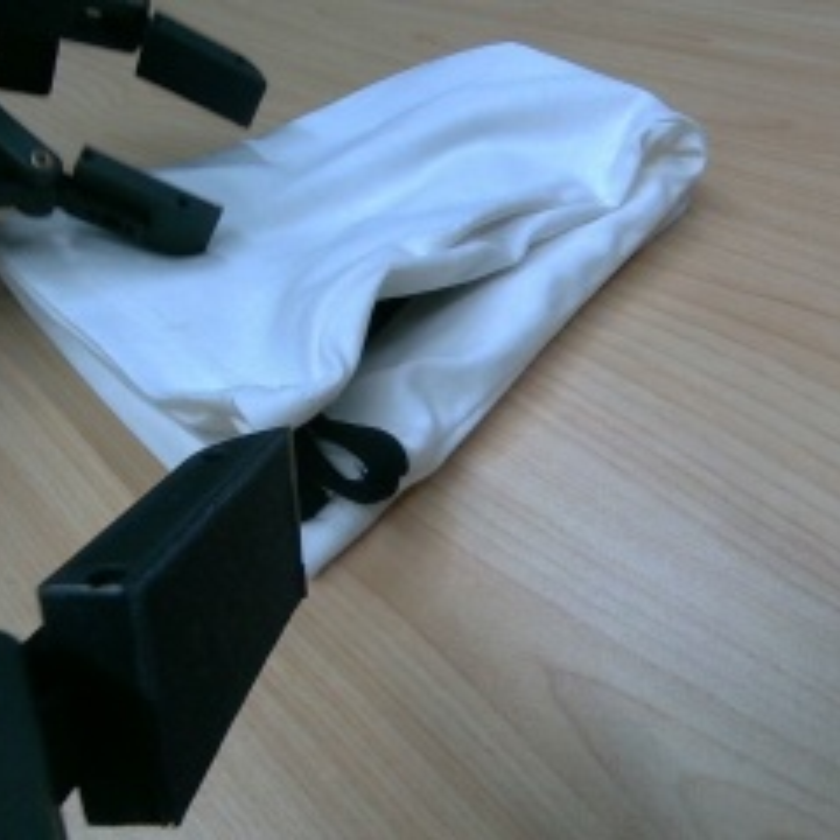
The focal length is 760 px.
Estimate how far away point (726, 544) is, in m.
0.162
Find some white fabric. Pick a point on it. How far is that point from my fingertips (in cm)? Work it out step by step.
Where the fingertips would meet: pixel (583, 463), depth ≈ 11.2 cm
White fabric: pixel (484, 176), depth ≈ 23.1 cm
Forward = object depth - fingertip depth = 23.1 - 11.2 = 11.9 cm
Right of the fingertips ≈ -2.1 cm
Down from the fingertips ≈ -8.0 cm
Distance = √(forward² + right² + down²) = √(11.9² + (-2.1)² + (-8.0)²) = 14.5 cm
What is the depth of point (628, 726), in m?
0.138
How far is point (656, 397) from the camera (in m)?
0.196
